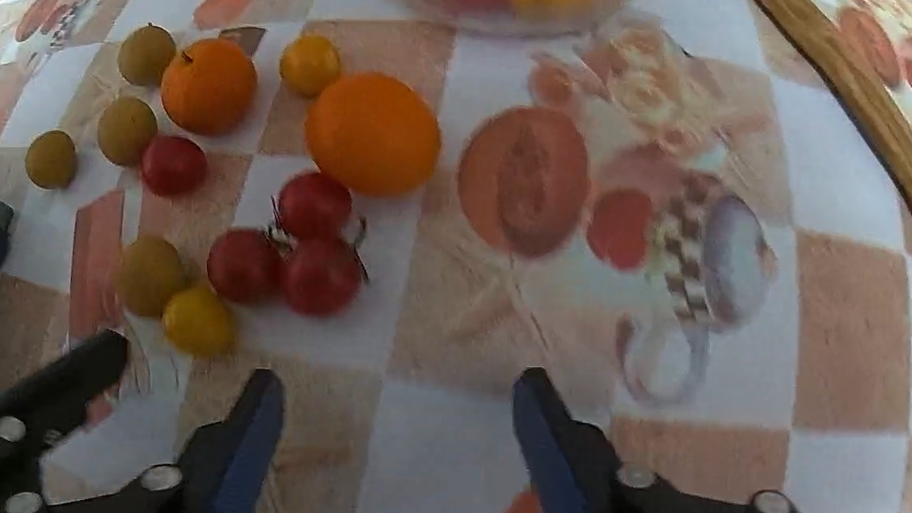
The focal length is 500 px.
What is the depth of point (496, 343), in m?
0.136
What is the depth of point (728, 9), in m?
0.158
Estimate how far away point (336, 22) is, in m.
0.188
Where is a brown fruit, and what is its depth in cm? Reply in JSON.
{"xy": [127, 127], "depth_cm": 16.6}
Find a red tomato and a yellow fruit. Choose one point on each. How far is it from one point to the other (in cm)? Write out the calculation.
Red tomato: pixel (172, 167), depth: about 16.0 cm
Yellow fruit: pixel (199, 324), depth: about 13.7 cm
Difference across the image: about 5.5 cm
Depth difference = 16.0 - 13.7 = 2.3 cm
Total distance = sqrt(difference across the image^2 + depth difference^2) = sqrt(5.5^2 + 2.3^2) = 6.0 cm
